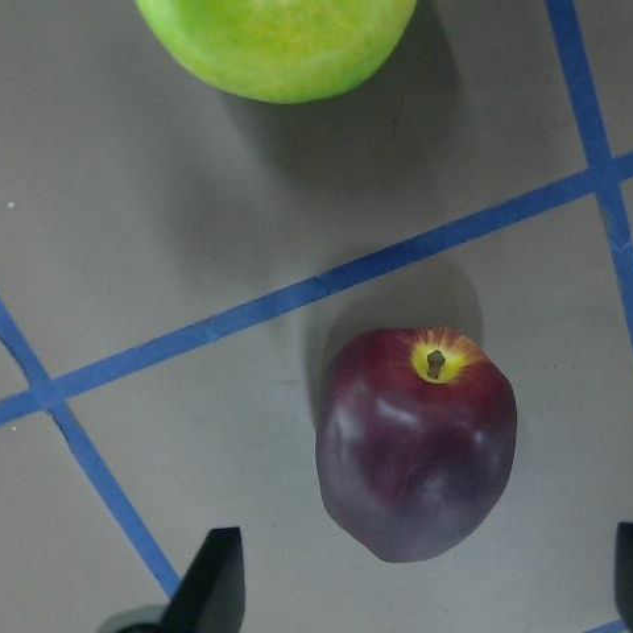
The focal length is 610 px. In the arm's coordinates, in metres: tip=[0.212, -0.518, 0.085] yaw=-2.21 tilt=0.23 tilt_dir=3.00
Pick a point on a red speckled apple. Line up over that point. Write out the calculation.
Red speckled apple: at (417, 416)
Where the gripper would land: (399, 444)
Gap right in the picture ≈ 0.007 m
Gap up in the picture ≈ 0.009 m
Picture right, in the arm's axes = (cos(yaw), sin(yaw)) = (cos(-2.21), sin(-2.21)) = (-0.597, -0.803)
Picture up, in the arm's axes = (-sin(yaw), cos(yaw)) = (0.803, -0.597)
Move = gap right × picture right + gap up × picture up = 0.007 × (-0.597, -0.803) + 0.009 × (0.803, -0.597) = (0.003, -0.011) m
Goal = tip + move = (0.212, -0.518) + (0.003, -0.011) = (0.215, -0.529) m
Distance to move = √(0.003² + (-0.011)²) = 0.011 m
Lined up before the move (within 0.02 m)? 0.011 < 0.02, so yes
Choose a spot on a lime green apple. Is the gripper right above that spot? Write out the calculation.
Lime green apple: at (276, 52)
Where the gripper would land: (399, 444)
Gap right in the picture ≈ -0.032 m
Gap up in the picture ≈ 0.122 m
Picture right, in the arm's axes = (cos(yaw), sin(yaw)) = (cos(-2.21), sin(-2.21)) = (-0.597, -0.803)
Picture up, in the arm's axes = (-sin(yaw), cos(yaw)) = (0.803, -0.597)
Move = gap right × picture right + gap up × picture up = -0.032 × (-0.597, -0.803) + 0.122 × (0.803, -0.597) = (0.117, -0.047) m
Goal = tip + move = (0.212, -0.518) + (0.117, -0.047) = (0.329, -0.565) m
Distance to move = √(0.117² + (-0.047)²) = 0.126 m
Lined up (within 0.02 m)? 0.126 ≥ 0.02, so no
